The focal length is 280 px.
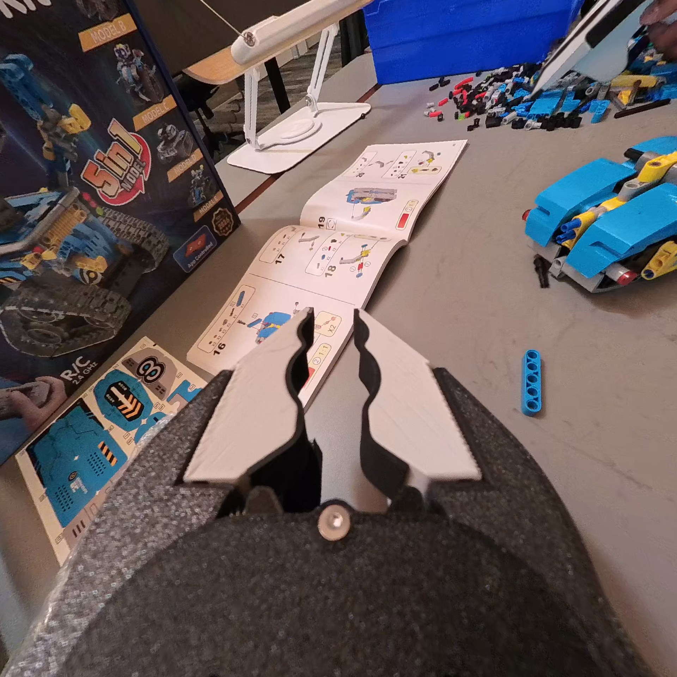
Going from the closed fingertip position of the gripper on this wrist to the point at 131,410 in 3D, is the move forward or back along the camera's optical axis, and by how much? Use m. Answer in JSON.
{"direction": "forward", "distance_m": 0.075}

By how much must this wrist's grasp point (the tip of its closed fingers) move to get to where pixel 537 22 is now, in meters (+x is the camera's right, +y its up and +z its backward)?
(0.265, 0.406, -0.225)

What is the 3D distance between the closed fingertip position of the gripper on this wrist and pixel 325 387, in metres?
0.067

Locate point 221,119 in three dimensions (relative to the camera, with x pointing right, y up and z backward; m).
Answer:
(-0.984, 1.848, -2.391)

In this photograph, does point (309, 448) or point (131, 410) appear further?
point (131, 410)

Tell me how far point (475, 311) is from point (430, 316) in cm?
3.1

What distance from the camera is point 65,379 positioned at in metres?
0.246

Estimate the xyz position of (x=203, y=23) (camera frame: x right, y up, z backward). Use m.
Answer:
(-0.134, 0.314, -0.283)

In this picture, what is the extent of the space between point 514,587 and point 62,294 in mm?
314

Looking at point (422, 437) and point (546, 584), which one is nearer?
point (546, 584)

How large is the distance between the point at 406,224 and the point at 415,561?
0.861 ft

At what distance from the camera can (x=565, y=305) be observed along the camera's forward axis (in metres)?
0.189

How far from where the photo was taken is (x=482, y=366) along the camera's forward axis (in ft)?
0.587

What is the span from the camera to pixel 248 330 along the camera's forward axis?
9.46 inches

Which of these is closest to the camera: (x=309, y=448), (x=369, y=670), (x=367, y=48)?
(x=369, y=670)

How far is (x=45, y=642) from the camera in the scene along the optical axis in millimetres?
42

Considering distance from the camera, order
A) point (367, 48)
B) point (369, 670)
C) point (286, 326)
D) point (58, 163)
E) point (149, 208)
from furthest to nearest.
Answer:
point (367, 48)
point (149, 208)
point (58, 163)
point (286, 326)
point (369, 670)

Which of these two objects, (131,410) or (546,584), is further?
(131,410)

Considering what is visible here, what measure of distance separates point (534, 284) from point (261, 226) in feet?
0.947

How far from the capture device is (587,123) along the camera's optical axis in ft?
0.986

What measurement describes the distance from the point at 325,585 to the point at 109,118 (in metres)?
0.317

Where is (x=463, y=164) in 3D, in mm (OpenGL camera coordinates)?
(137, 191, -312)

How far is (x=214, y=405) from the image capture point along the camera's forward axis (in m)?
0.080

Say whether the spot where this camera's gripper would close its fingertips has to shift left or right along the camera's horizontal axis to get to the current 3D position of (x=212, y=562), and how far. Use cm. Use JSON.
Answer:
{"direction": "left", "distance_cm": 2.1}

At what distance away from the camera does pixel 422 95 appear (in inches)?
17.82

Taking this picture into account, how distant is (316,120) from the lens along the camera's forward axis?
0.479 metres

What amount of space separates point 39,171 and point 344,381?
252 millimetres
